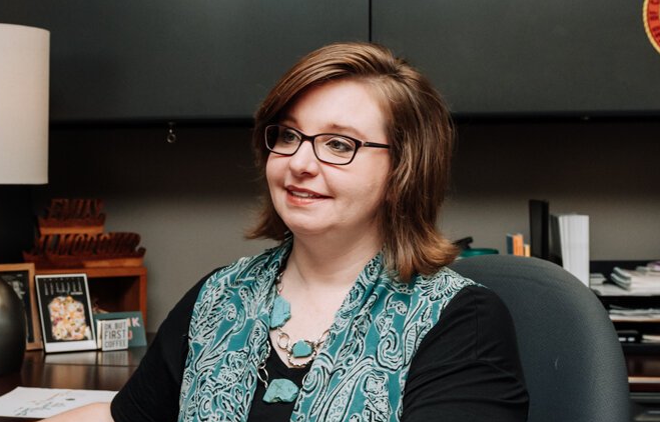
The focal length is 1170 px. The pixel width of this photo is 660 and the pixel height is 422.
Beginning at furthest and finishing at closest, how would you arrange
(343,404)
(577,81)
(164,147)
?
1. (164,147)
2. (577,81)
3. (343,404)

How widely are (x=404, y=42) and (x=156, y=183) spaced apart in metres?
0.92

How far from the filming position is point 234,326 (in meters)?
1.62

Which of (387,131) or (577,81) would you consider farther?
(577,81)

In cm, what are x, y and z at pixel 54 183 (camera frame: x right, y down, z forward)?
(-82, -8, 343)

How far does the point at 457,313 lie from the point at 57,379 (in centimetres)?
112

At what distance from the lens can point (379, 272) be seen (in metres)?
1.61

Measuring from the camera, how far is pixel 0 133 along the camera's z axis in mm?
2421

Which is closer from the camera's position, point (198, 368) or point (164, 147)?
point (198, 368)

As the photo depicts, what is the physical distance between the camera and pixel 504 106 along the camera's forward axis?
291 centimetres

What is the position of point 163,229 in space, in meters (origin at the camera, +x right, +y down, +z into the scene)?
(-0.49, 0.05, 3.45)

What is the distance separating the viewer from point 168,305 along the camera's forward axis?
3.47 metres

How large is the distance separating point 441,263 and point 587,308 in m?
0.20

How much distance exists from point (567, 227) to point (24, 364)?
4.50ft

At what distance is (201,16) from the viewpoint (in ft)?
9.65

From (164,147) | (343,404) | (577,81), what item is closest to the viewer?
(343,404)

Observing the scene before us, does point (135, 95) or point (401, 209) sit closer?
point (401, 209)

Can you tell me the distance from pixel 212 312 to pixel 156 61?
1.41m

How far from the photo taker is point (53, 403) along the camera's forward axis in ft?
6.60

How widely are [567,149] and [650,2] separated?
555 millimetres

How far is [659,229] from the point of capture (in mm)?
3333

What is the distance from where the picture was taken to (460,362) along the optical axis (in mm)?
1475

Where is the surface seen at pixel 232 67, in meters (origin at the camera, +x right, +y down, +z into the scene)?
(-0.24, -0.36, 2.94)
